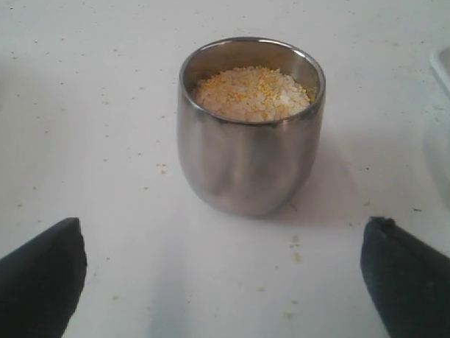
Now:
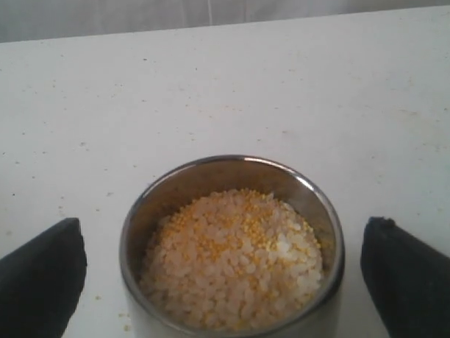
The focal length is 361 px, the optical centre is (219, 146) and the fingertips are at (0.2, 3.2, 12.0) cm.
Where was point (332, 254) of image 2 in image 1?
[317, 96]
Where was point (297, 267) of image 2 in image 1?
[293, 109]
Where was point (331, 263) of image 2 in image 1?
[315, 98]
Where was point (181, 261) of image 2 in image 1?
[215, 102]
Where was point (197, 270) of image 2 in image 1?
[226, 107]
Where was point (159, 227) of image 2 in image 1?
[197, 85]
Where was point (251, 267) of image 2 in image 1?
[262, 107]
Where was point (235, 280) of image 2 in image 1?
[252, 113]
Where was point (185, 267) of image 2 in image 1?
[218, 105]
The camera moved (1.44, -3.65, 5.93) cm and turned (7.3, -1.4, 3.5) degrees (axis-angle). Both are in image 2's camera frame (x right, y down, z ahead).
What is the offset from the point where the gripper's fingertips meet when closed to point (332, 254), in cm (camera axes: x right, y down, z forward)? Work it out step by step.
In image 1: (317, 96)
Lens distortion: small
Without the rotation = (317, 96) rotated by (-7.3, 1.4, -3.5) degrees = (324, 136)
Shift in y = 136 - 254 = -118 px
Pixels from centre = 136 - 146 = -10 px
Depth = (focal length * move down - pixels from centre * move ahead) / shift = (361 * (-3.65) - (-10) * 5.93) / (-118) = (-1317.65 - (-59.3)) / (-118) = -1258.35 / (-118) = 10.7 cm
Right of the camera = (x - centre x) * depth / focal length = (332 - 219) * 10.7 / 361 = 3.3 cm
Down from the camera = (y - centre y) * depth / focal length = (254 - 146) * 10.7 / 361 = 3.2 cm
From the fingertips = (right, down, depth) - fingertips = (3.3, 3.2, 10.7) - (0.2, 3.2, 12.0) = (3.1, 0.0, -1.3) cm
Is that point where the fingertips would close? maybe
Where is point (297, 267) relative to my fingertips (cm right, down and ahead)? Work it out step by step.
In image 1: (293, 109)
Lens distortion: small
Without the rotation = (293, 109) rotated by (-7.3, 1.4, -3.5) degrees = (301, 150)
Shift in y = 150 - 267 = -117 px
Pixels from centre = 150 - 146 = 4 px
Depth = (focal length * move down - pixels from centre * move ahead) / shift = (361 * (-3.65) - 4 * 5.93) / (-117) = (-1317.65 - 23.72) / (-117) = -1341.37 / (-117) = 11.5 cm
Right of the camera = (x - centre x) * depth / focal length = (297 - 219) * 11.5 / 361 = 2.5 cm
Down from the camera = (y - centre y) * depth / focal length = (267 - 146) * 11.5 / 361 = 3.9 cm
From the fingertips = (right, down, depth) - fingertips = (2.5, 3.9, 11.5) - (0.2, 3.2, 12.0) = (2.3, 0.7, -0.5) cm
Is that point where the fingertips would close? maybe
